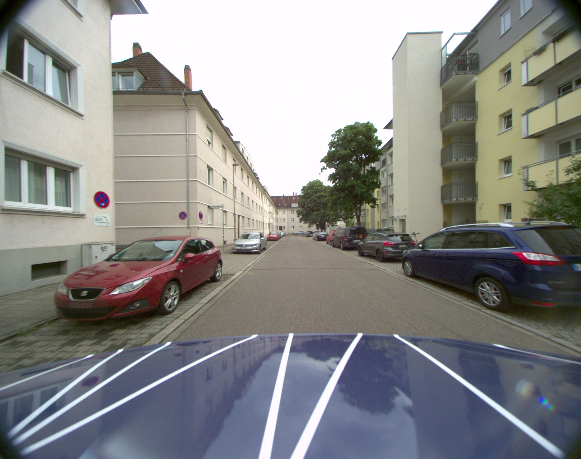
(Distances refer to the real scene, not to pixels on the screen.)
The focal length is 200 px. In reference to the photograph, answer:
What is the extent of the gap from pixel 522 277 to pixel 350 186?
2451 centimetres

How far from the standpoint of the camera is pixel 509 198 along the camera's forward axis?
12.1 meters

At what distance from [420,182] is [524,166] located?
5.14 metres

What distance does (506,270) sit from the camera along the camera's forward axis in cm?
362

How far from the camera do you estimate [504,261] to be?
12.3 feet

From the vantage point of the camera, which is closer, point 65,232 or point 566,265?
point 566,265

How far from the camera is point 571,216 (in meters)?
6.54

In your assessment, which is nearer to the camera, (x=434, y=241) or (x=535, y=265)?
(x=535, y=265)

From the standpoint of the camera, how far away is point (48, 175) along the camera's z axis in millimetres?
5647

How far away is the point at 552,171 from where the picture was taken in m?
9.44

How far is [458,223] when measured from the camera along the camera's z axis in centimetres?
1633

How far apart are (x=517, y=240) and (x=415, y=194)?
1312 cm

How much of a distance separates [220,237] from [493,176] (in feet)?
65.3

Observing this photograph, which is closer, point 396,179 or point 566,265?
point 566,265

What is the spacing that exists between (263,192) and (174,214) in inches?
1220

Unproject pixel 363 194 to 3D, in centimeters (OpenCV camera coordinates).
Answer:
(974, -496, 2753)

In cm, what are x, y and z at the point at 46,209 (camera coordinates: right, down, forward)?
(-674, -61, 562)

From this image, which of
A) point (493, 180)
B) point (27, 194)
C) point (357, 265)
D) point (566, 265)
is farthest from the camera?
point (493, 180)

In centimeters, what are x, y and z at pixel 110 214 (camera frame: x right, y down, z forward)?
(-649, -63, 730)

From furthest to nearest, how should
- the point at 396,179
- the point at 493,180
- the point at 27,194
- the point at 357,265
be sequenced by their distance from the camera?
the point at 396,179 → the point at 493,180 → the point at 357,265 → the point at 27,194

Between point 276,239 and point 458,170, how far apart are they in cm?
2351

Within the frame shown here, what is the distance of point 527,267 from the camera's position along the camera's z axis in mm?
3347

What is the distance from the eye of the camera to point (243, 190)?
26.2 m
